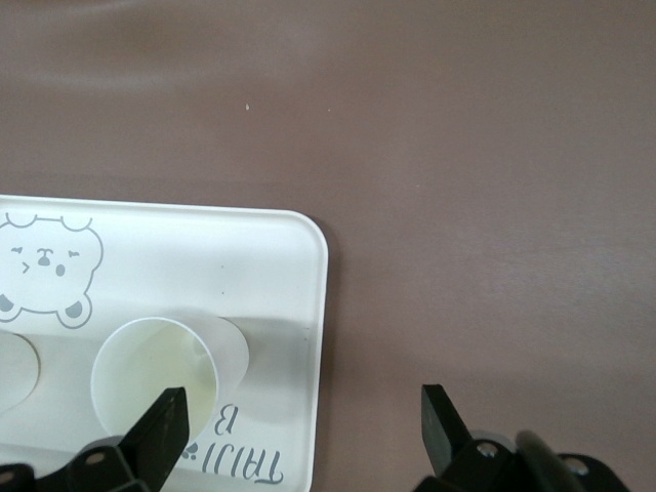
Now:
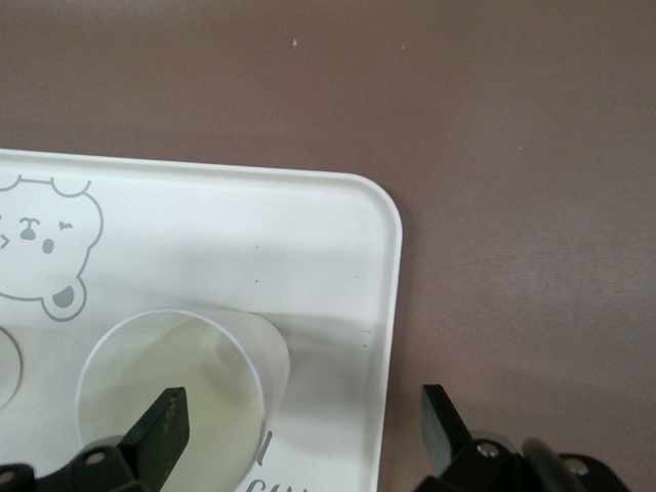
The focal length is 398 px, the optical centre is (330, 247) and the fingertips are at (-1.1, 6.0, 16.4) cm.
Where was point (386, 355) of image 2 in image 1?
[319, 346]
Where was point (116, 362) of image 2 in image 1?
[117, 356]
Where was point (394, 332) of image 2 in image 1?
[323, 329]
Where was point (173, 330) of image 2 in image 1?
[159, 333]
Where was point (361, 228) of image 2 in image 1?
[298, 250]
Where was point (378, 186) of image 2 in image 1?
[310, 219]
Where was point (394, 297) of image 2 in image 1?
[323, 303]
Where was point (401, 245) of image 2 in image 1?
[327, 263]
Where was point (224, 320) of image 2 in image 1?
[198, 324]
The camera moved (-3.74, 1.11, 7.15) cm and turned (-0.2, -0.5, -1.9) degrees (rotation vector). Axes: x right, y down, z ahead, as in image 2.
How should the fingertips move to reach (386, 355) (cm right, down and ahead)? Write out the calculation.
In image 1: (319, 346)
Lens distortion: small
Corrected for the turn = (319, 346) rotated by (0.2, 0.5, 1.9) degrees = (319, 344)
Disparity in x = 319 - 386 = -67 px
Pixels from centre = 319 - 330 = -11 px
Depth = (focal length * move right - pixels from centre * move ahead) / disparity = (398 * (-3.74) - (-11) * 7.15) / (-67) = (-1488.52 - (-78.65)) / (-67) = -1409.87 / (-67) = 21.0 cm
Right of the camera = (x - centre x) * depth / focal length = (386 - 330) * 21.0 / 398 = 3.0 cm
Down from the camera = (y - centre y) * depth / focal length = (355 - 247) * 21.0 / 398 = 5.7 cm
Offset = (right, down, depth) - fingertips = (3.0, 5.7, 21.0) - (-1.1, 6.0, 16.4) = (4.1, -0.3, 4.6) cm
Would the fingertips close on that exact spot? no
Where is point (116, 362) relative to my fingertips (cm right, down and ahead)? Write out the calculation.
In image 1: (117, 356)
Lens distortion: small
Corrected for the turn = (117, 356) rotated by (0.2, 0.5, 1.9) degrees = (118, 347)
Disparity in y = 347 - 362 = -15 px
Pixels from centre = 347 - 247 = 100 px
Depth = (focal length * move down - pixels from centre * move ahead) / disparity = (398 * 1.11 - 100 * 7.15) / (-15) = (441.78 - 715) / (-15) = -273.22 / (-15) = 18.2 cm
Right of the camera = (x - centre x) * depth / focal length = (116 - 330) * 18.2 / 398 = -9.8 cm
Down from the camera = (y - centre y) * depth / focal length = (362 - 247) * 18.2 / 398 = 5.3 cm
Offset = (right, down, depth) - fingertips = (-9.8, 5.3, 18.2) - (-1.1, 6.0, 16.4) = (-8.7, -0.7, 1.8) cm
Would the fingertips close on that exact spot? no
